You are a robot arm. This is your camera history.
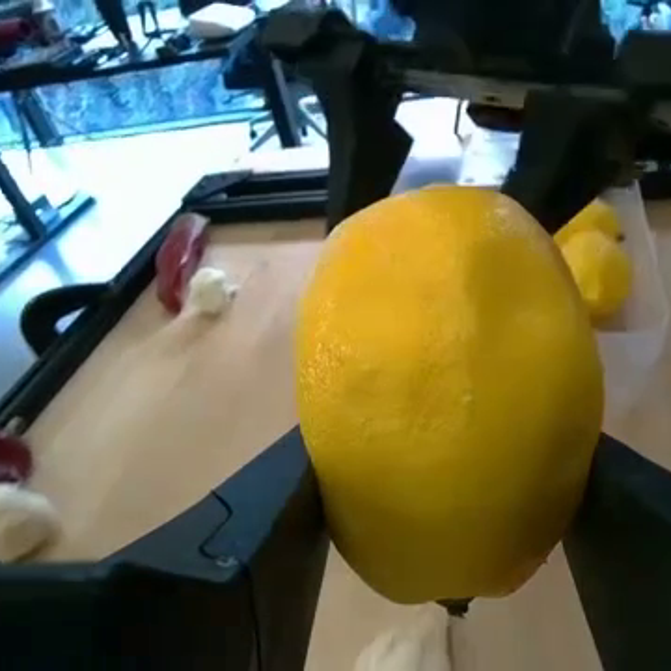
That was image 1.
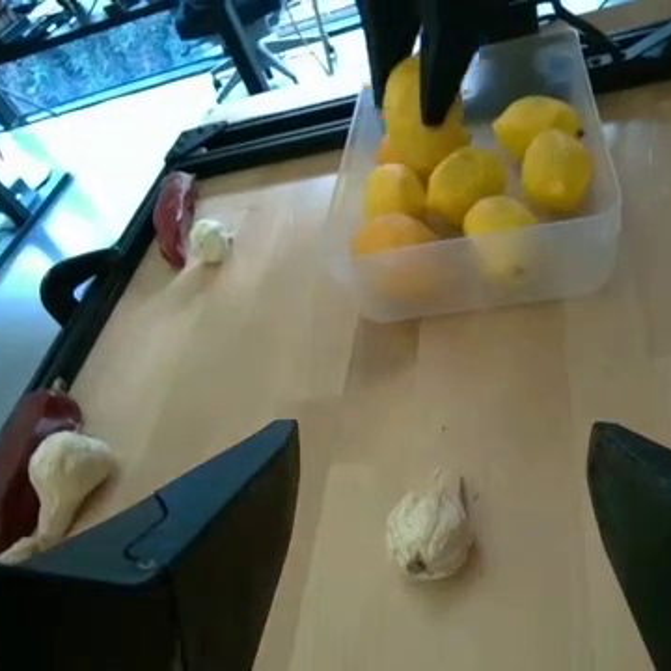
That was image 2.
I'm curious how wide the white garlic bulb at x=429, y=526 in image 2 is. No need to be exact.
Maybe 4 centimetres.
